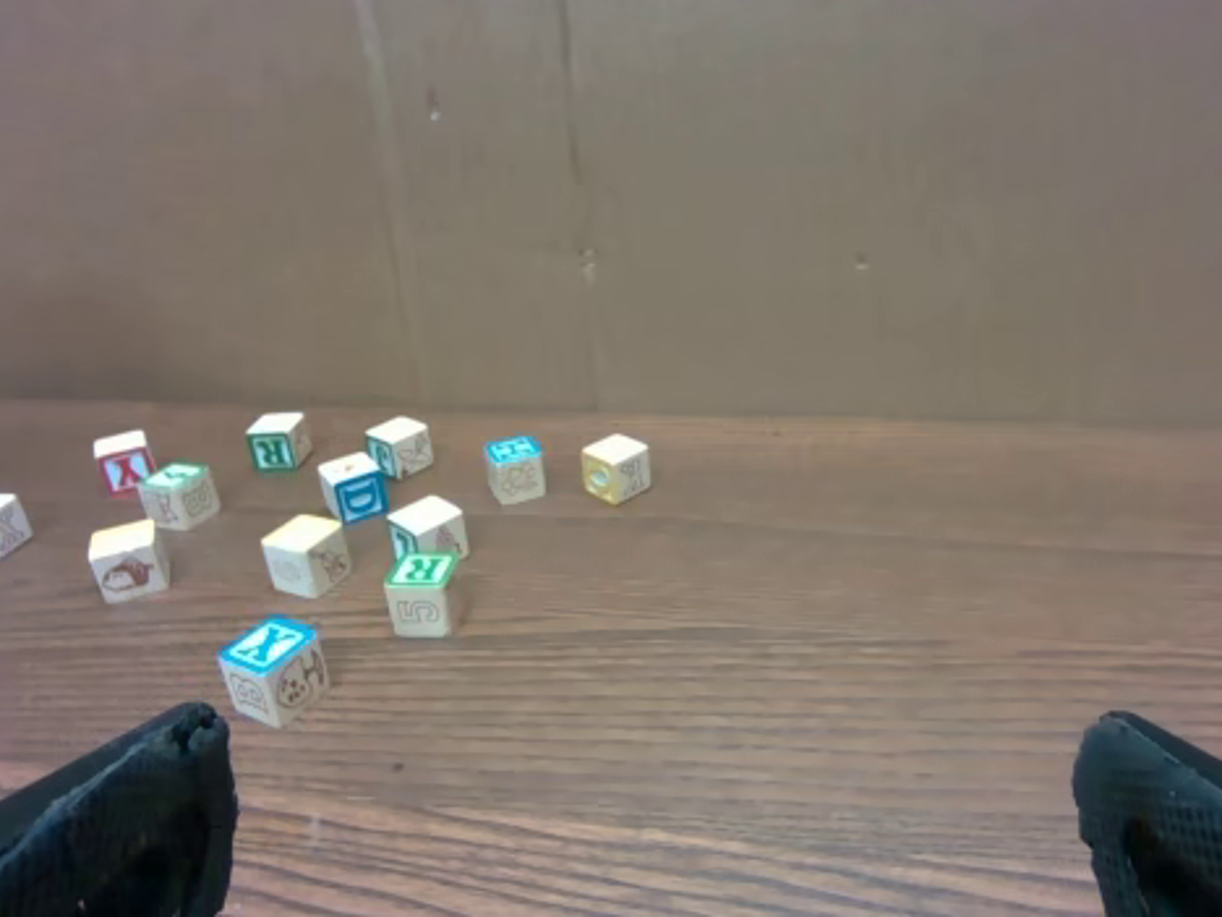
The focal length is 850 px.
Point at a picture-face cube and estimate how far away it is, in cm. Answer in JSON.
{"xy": [178, 489], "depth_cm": 50.6}
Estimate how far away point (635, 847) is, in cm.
30.1
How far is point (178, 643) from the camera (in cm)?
41.6
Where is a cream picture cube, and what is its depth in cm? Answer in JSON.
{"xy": [306, 552], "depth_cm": 43.3}
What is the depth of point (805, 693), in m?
0.37
